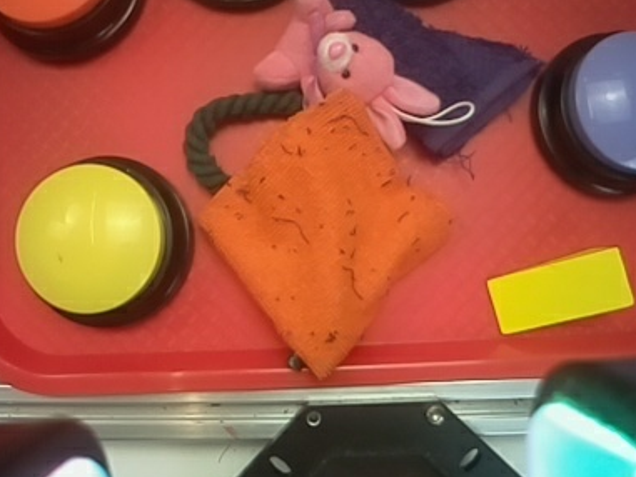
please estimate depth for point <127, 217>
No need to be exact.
256 millimetres.

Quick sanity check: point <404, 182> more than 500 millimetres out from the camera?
No.

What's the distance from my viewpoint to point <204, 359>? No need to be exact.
282 millimetres.

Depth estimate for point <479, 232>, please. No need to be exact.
290 millimetres.

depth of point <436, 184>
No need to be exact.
292 millimetres.

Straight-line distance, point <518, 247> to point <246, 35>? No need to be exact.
184 millimetres.

